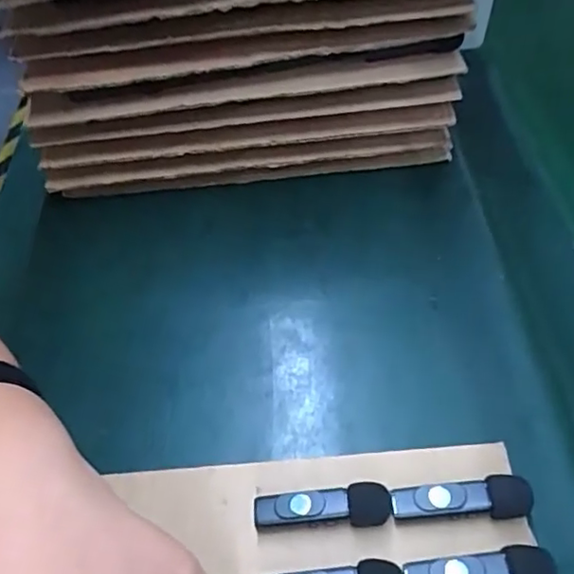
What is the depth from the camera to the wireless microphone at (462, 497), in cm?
27.6
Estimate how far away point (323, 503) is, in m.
0.273
